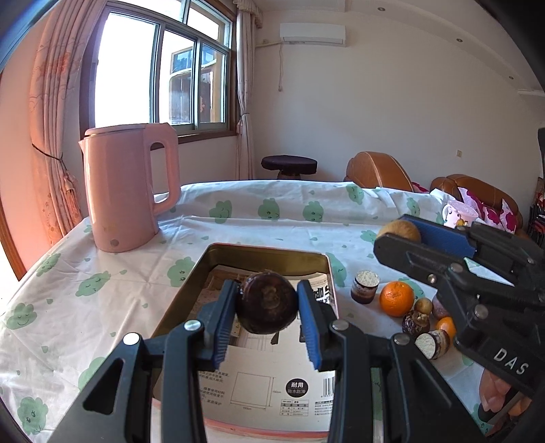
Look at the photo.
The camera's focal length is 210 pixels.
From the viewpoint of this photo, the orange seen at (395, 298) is 0.197m away.
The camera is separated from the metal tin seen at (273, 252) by 0.255m.
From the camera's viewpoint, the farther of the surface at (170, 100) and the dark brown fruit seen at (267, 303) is the surface at (170, 100).
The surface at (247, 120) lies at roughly 2.109m from the camera.
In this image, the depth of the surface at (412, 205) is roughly 0.445m.
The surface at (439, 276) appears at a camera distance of 0.070m.
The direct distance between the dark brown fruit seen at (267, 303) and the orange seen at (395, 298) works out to 0.176m.
